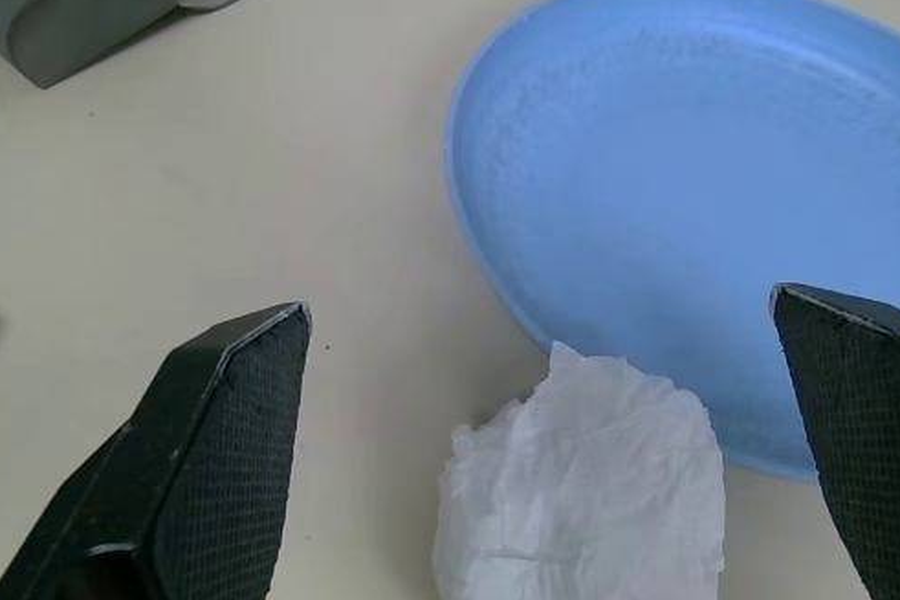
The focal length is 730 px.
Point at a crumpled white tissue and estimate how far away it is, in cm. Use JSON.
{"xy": [576, 545], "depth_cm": 12.7}
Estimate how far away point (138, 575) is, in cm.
5.7
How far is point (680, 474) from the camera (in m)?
0.13
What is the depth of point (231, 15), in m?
0.27
